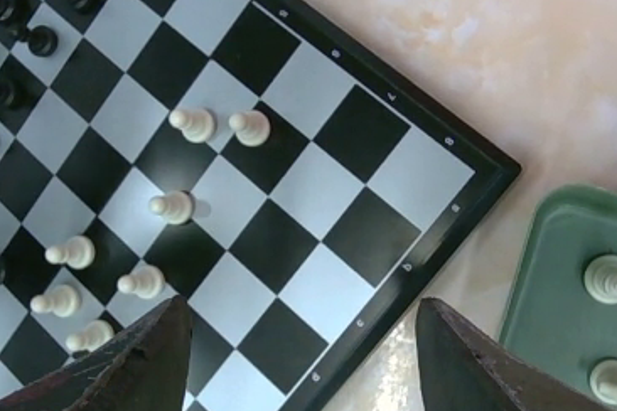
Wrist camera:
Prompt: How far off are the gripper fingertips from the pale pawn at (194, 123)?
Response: ~17.2 cm.

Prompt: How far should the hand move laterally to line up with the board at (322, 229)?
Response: 0.5 cm to the right.

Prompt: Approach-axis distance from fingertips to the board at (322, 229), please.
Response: ~10.3 cm.

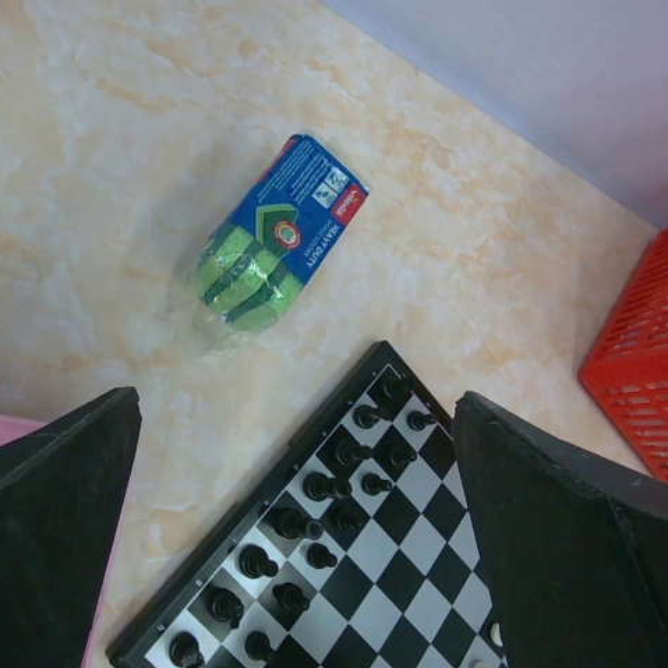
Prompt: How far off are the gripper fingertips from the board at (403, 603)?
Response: ~30.2 cm.

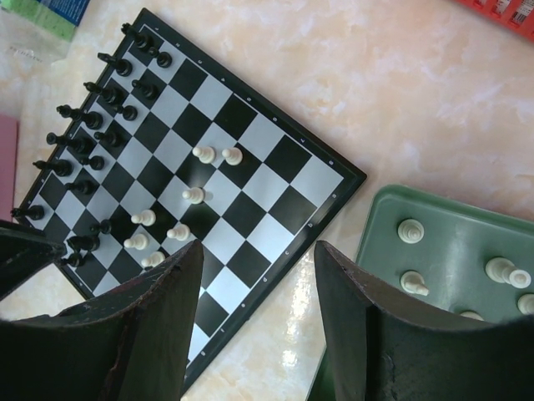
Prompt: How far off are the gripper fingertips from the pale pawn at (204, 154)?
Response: ~16.5 cm.

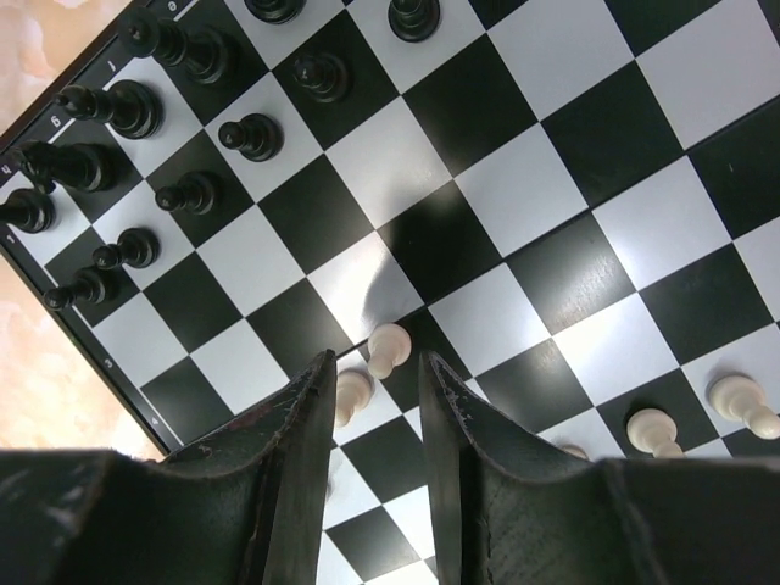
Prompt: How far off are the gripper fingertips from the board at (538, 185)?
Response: ~7.6 cm.

